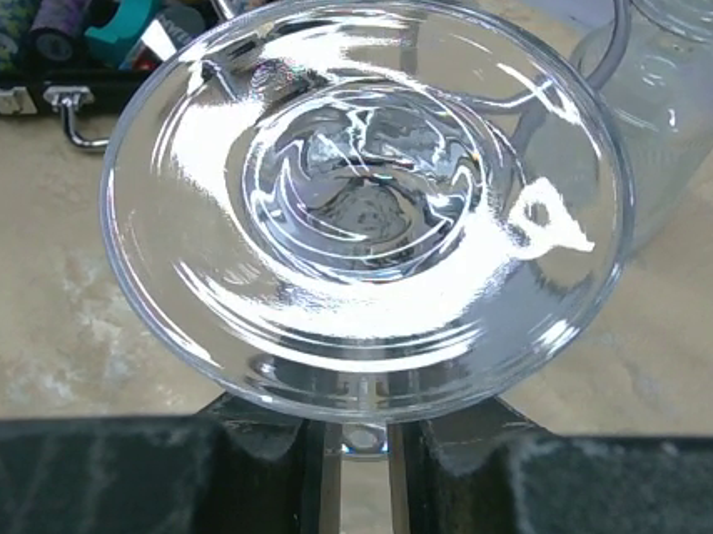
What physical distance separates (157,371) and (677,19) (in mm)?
325

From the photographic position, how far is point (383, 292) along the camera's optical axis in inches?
3.56

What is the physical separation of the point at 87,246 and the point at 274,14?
15.12 inches

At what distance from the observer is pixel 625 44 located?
20.8 cm

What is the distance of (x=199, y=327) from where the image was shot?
0.08m

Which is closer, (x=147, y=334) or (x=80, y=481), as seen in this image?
(x=80, y=481)

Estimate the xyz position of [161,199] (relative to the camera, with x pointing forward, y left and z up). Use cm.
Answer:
(8.8, 2.6, 0.9)

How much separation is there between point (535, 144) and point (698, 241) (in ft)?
1.35

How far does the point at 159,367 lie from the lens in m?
0.40

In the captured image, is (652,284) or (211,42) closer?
(211,42)

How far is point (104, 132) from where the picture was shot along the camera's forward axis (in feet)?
1.62

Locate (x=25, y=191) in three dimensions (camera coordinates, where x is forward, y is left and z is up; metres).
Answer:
(0.467, 0.235, 0.054)

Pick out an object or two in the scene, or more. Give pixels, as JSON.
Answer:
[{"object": "clear wine glass", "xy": [366, 246]}]

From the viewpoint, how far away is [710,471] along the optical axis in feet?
0.11

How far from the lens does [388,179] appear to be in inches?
3.87

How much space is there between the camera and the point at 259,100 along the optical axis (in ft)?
0.32

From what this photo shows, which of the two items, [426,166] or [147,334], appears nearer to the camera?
[426,166]

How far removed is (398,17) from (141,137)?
0.142 ft
